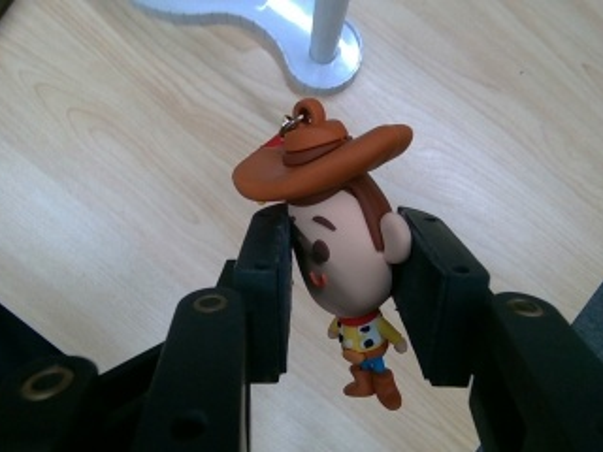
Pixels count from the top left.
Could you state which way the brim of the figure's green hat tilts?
The figure's hat is brown, not green, and its brim tilts up towards the right.
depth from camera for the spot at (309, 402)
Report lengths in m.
0.307m
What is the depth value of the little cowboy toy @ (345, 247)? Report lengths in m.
0.096m
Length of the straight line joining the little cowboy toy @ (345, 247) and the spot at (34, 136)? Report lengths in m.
0.300m
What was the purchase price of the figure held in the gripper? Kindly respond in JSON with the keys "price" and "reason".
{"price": null, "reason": "The purchase price cannot be determined from the photo."}
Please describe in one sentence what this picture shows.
A black two-jawed gripper holds a small cowboy figure by its head above a light wood-patterned surface, with part of a pale stand-like object visible at the top.
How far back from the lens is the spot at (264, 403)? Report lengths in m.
0.305m
